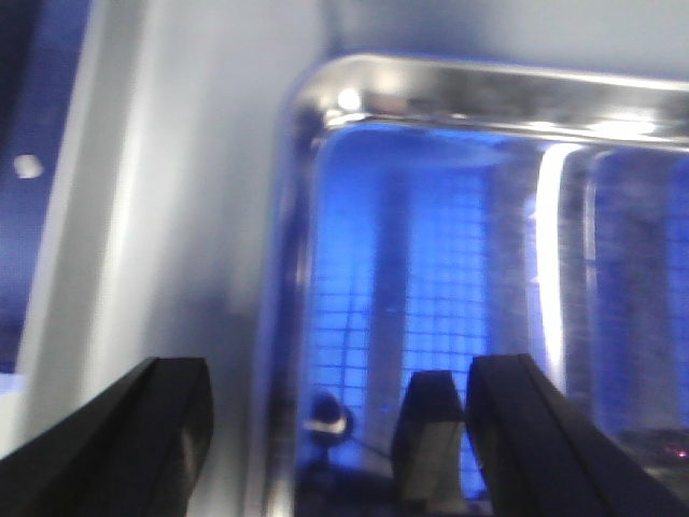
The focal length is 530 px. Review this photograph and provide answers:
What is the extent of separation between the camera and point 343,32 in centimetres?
18.2

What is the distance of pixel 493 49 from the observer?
0.596 ft

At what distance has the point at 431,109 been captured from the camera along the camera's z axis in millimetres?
170

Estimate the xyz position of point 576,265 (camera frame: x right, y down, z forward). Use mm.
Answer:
(77, 10, 169)

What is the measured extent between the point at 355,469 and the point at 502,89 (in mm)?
120

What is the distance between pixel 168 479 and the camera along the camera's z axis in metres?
0.078

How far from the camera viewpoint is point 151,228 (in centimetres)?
16.2

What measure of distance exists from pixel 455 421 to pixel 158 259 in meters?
0.097

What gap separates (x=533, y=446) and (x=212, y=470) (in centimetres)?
9.8

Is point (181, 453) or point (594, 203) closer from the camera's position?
point (181, 453)

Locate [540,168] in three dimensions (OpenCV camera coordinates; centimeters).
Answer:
(6.8, -2.2, 17.3)

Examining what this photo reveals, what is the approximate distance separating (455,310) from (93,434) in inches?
4.46

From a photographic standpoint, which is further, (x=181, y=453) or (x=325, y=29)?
(x=325, y=29)

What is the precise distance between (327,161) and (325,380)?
67mm

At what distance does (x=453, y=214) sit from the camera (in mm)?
169

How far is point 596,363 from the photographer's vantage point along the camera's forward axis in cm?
16.3

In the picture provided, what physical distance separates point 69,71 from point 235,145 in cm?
5.6

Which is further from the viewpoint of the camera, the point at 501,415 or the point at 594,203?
the point at 594,203

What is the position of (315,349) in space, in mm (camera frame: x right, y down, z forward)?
(-5, 34, 156)

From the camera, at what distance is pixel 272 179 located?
0.166m

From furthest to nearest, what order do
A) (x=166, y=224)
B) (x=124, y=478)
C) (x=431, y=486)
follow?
(x=166, y=224) → (x=431, y=486) → (x=124, y=478)

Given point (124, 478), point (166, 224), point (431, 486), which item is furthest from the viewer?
point (166, 224)

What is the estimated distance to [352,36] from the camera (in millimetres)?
181
